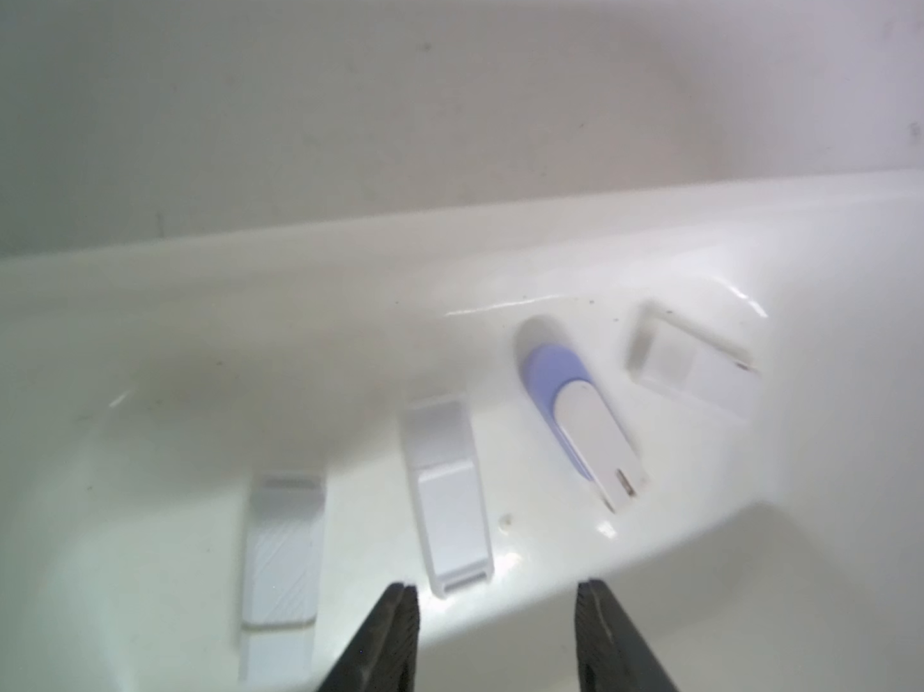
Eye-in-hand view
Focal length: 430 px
The sideways and vertical offset from the gripper's axis to the blue-and-white drive at pixel (580,419) is twenty-four millimetres to the right and eleven millimetres up.
The separation between the fingertips and the plain white drive at pixel (451,491) measures thirty-eight millimetres.
Laterally, the ribbed white drive at pixel (287,551) lies away from the gripper tips by fifty-nine millimetres to the left.
The along-axis distance from the fingertips to the blue-and-white drive at pixel (580,419) works out to fifty millimetres.
In the gripper's forward direction, the gap from the tips to the ribbed white drive at pixel (287,551) measures twenty millimetres.
